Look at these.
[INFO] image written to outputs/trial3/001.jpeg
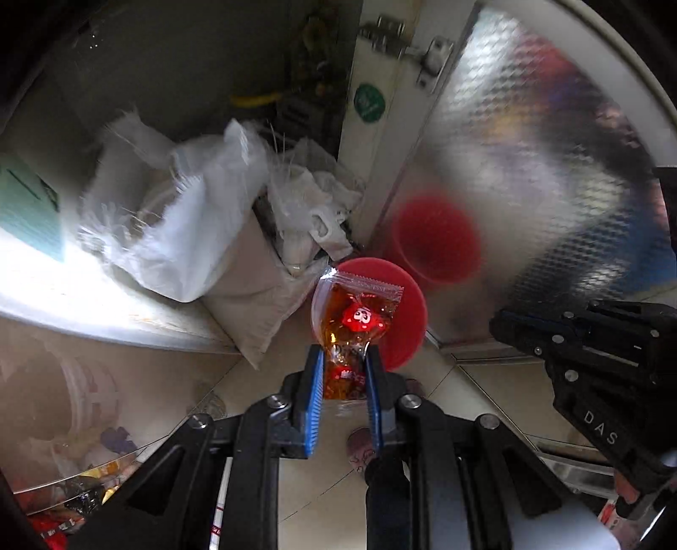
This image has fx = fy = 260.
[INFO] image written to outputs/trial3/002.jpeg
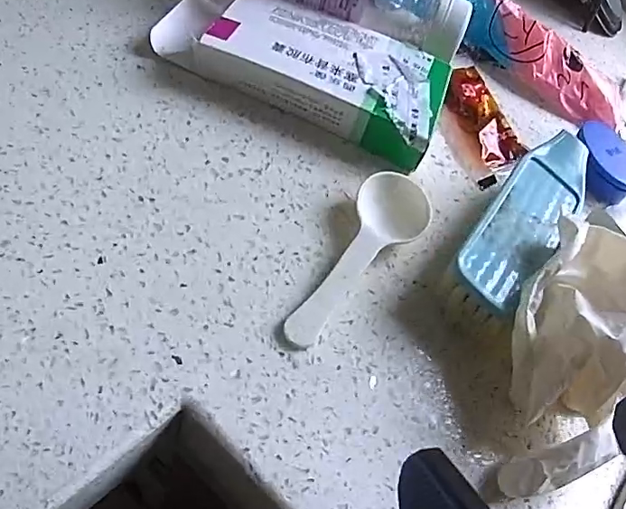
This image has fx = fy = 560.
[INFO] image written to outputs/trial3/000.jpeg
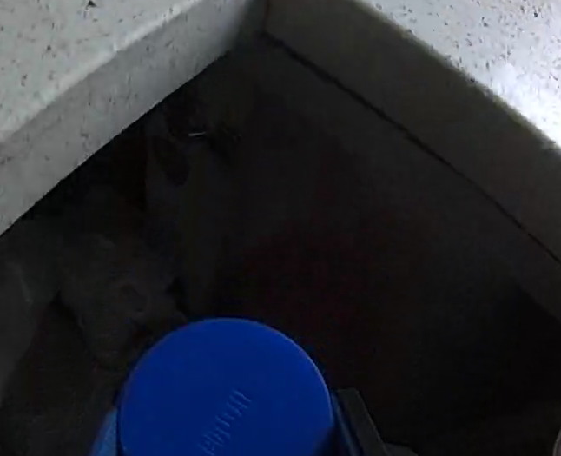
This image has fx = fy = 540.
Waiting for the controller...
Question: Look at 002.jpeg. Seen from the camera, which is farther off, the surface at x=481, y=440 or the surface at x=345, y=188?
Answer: the surface at x=345, y=188

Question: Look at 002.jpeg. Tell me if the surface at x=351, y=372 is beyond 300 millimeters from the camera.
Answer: nope

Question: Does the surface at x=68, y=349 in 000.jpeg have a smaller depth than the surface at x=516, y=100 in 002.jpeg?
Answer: nope

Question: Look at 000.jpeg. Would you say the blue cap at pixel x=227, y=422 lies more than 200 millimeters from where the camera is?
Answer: nope

